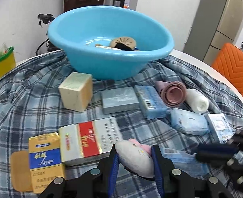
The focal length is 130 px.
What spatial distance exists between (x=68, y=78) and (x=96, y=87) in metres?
0.070

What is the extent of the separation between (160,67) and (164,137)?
8.63 inches

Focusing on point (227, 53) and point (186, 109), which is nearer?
point (186, 109)

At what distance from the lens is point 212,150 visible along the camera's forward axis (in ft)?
0.397

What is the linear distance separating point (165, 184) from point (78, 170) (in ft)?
0.440

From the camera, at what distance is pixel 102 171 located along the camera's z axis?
76 mm

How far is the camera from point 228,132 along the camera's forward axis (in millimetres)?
185

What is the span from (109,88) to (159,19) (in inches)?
64.95

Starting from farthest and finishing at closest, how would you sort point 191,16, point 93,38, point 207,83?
point 191,16
point 93,38
point 207,83

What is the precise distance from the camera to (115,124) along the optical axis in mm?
184

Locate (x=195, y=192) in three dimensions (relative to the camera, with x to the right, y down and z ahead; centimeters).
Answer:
(4.5, 5.8, 5.1)

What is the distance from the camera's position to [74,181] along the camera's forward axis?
67mm

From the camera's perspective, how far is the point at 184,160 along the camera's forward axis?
0.131 m

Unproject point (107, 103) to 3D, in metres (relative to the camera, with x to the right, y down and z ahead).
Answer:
(-0.025, 0.008, 0.222)

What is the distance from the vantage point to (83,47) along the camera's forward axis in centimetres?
17.8

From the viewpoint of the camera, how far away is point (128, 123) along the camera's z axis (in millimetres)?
217

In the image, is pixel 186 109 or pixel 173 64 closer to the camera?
pixel 186 109

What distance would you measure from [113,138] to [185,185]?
0.123 metres

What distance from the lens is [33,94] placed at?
0.214m

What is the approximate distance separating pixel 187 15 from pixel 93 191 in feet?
6.942

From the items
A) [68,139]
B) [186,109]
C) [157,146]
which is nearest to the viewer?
[157,146]

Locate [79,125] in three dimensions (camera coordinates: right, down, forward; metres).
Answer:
(-0.064, 0.038, 0.176)

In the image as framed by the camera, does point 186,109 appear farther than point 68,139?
Yes
